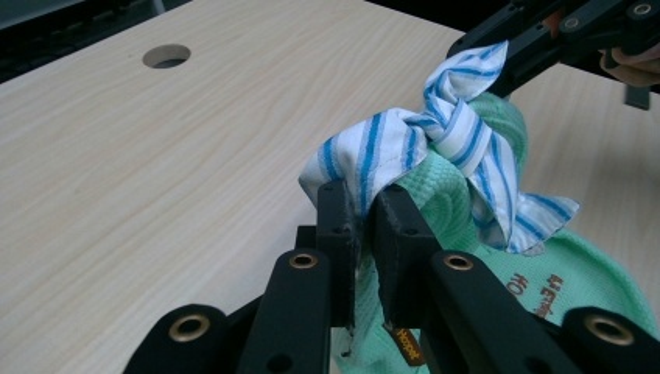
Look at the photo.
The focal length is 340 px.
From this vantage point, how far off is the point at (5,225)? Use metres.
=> The point at (5,225) sits about 0.228 metres away.
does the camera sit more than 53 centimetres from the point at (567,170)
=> no
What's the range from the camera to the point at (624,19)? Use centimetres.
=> 14.0 centimetres from the camera.
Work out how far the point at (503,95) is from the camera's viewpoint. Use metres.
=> 0.167 metres or so.
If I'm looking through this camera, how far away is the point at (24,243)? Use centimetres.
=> 22.0 centimetres, roughly.
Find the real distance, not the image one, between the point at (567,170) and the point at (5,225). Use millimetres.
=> Straight line: 420 millimetres.
